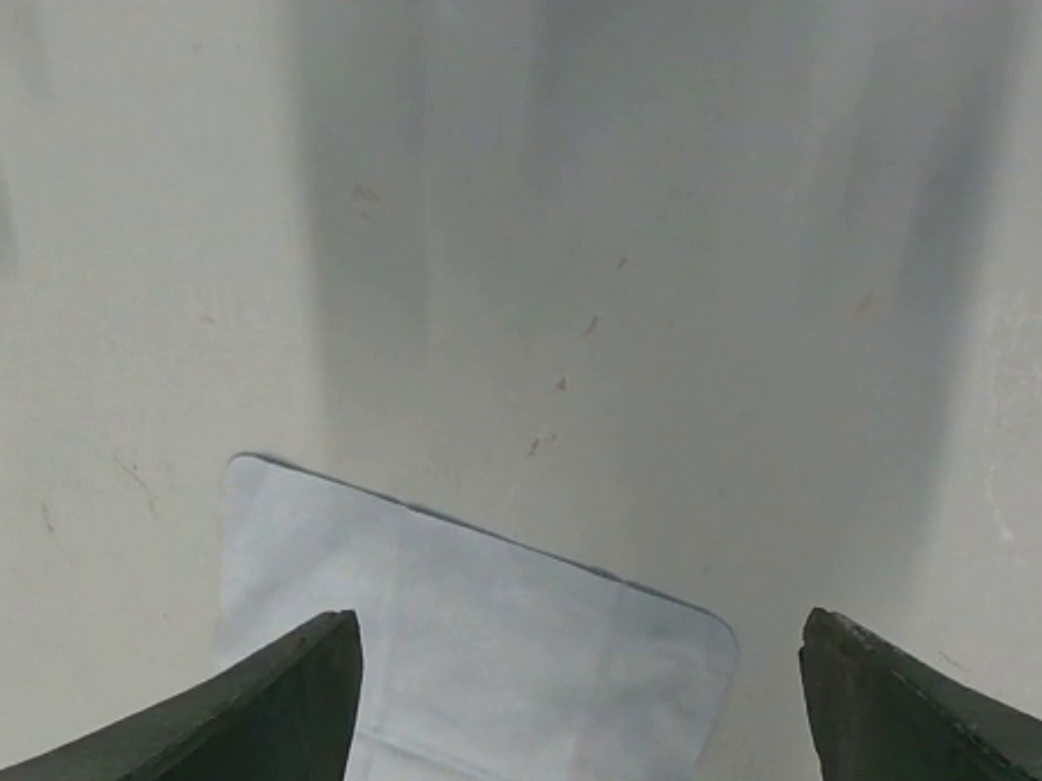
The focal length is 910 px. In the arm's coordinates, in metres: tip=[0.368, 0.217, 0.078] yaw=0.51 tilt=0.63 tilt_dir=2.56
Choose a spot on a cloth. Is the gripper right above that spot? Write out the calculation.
Cloth: at (541, 696)
Spot straight below the gripper: (657, 497)
Error right in the picture: about -0.028 m
Error up in the picture: about -0.056 m
Picture right, in the arm's axes = (cos(yaw), sin(yaw)) = (cos(0.51), sin(0.51)) = (0.873, 0.488)
Picture up, in the arm's axes = (-sin(yaw), cos(yaw)) = (-0.488, 0.873)
Move = error right * picture right + error up * picture up = -0.028 * (0.873, 0.488) + (-0.056) * (-0.488, 0.873) = (0.003, -0.063) m
Target = tip + move = (0.368, 0.217) + (0.003, -0.063) = (0.371, 0.154) m
Length of the move = sqrt(0.003^2 + (-0.063)^2) = 0.063 m
Lined up (within 0.02 m)? 0.063 >= 0.02, so no
